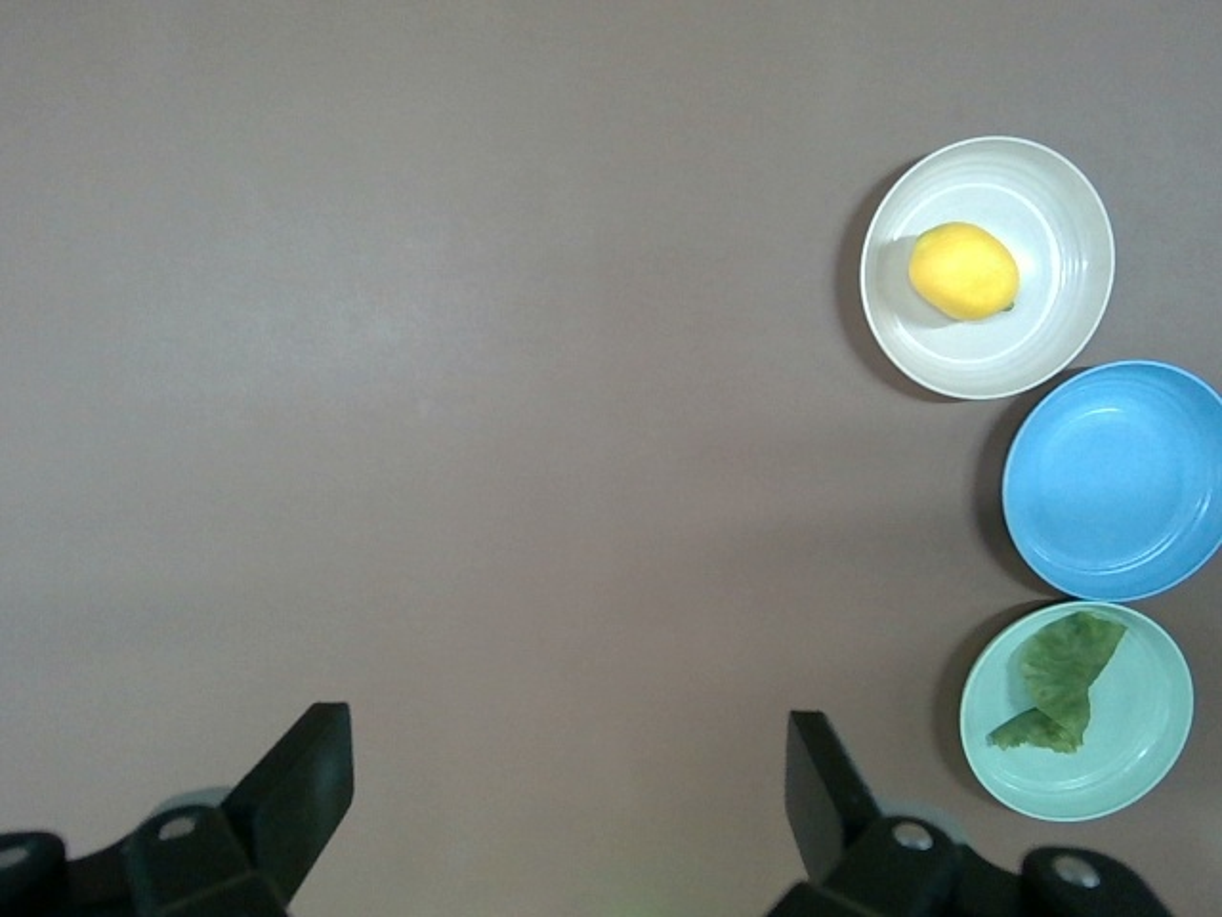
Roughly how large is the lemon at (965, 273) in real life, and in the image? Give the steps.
Physical size ≈ 6.8 cm
Opposite edges: (965, 224), (965, 319)
Apparent size = 319 - 224 = 95 px
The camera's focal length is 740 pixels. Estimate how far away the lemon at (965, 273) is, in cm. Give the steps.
Depth = focal length · physical size / apparent size = 740 · 6.8 / 95 = 53.0 cm
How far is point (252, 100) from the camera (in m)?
0.564
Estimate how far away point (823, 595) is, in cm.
62.6
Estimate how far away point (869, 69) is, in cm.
56.7
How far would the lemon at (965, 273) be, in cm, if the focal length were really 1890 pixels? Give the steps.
Depth = focal length · physical size / apparent size = 1890 · 6.8 / 95 = 135.3 cm
